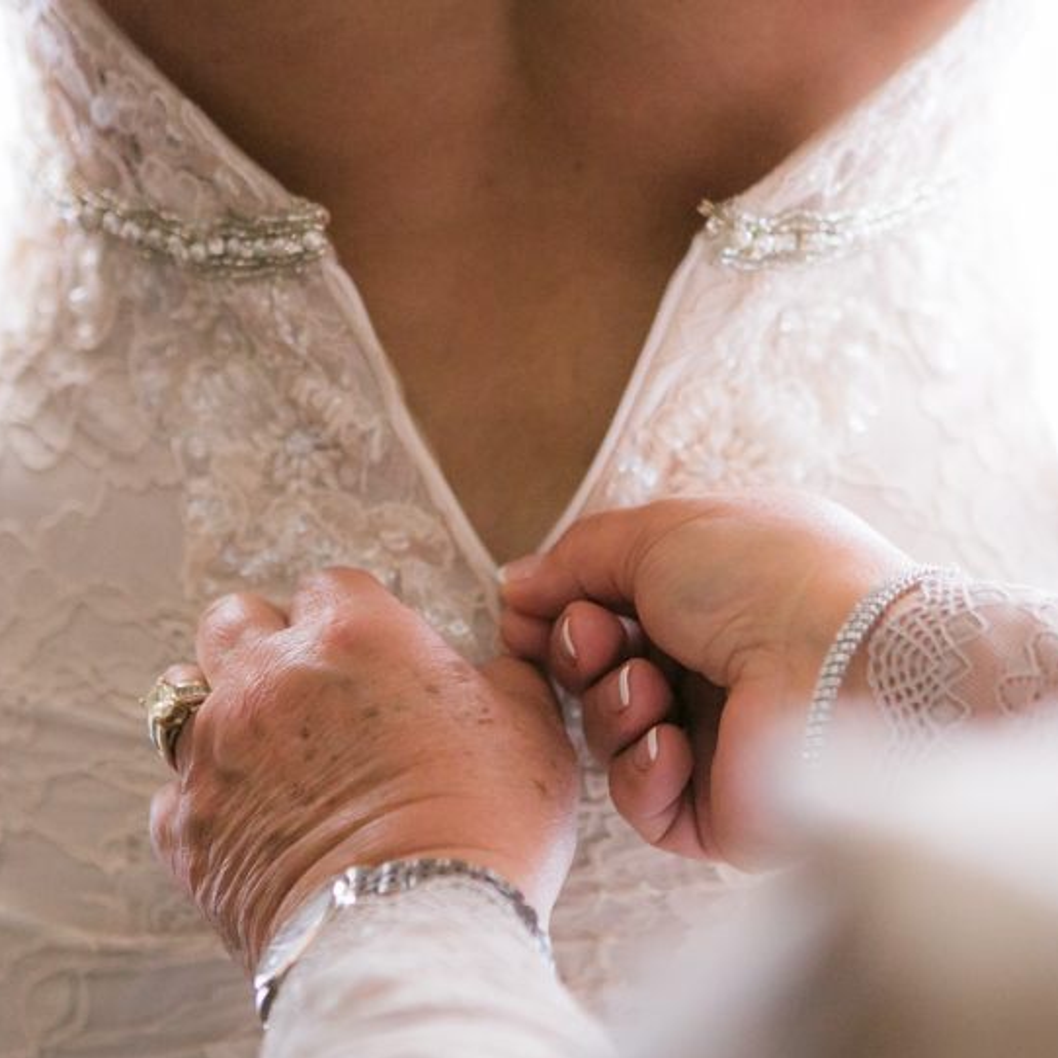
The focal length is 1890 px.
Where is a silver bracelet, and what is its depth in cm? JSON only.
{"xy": [371, 887], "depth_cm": 41.7}
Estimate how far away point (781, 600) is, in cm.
47.5
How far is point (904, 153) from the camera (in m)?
0.54
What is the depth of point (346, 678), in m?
0.47
